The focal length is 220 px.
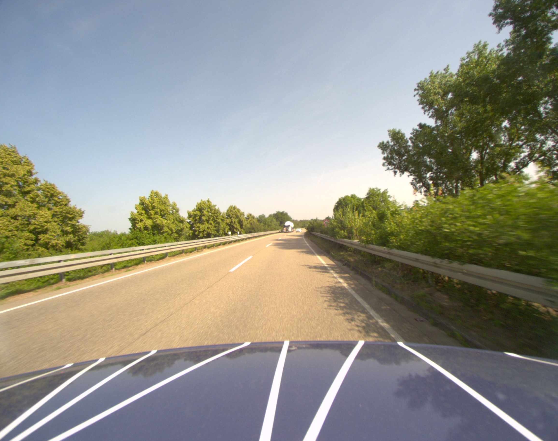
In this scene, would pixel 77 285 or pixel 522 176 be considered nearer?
pixel 77 285

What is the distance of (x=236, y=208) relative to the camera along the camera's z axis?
60379 millimetres

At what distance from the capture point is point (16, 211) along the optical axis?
15.8 m

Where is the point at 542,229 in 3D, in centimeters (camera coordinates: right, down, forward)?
(279, 10, 223)

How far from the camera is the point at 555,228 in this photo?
2114 millimetres

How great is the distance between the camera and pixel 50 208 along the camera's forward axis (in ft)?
57.6

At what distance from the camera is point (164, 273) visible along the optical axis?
8885 mm

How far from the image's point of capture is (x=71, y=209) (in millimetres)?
17385

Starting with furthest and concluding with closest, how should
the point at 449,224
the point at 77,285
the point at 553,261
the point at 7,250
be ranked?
1. the point at 7,250
2. the point at 77,285
3. the point at 449,224
4. the point at 553,261

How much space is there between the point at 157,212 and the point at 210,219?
1520cm

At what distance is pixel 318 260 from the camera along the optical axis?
35.7 ft

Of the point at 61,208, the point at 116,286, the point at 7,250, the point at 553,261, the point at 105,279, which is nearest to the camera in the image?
the point at 553,261

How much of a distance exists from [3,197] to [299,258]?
21944 millimetres

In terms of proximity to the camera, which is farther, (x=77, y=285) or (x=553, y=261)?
(x=77, y=285)

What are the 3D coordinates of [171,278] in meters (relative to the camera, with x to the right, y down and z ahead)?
(-3.90, 2.12, 8.10)

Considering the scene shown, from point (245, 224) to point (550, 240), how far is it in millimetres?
58464

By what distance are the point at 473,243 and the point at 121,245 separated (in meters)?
21.0

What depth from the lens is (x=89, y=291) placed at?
6.62m

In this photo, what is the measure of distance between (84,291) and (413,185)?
39.3 meters

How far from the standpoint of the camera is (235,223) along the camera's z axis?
58.5 m

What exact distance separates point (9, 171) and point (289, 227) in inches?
2464

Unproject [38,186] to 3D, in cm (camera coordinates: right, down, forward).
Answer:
(-1919, -270, 1861)

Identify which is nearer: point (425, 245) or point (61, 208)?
point (425, 245)
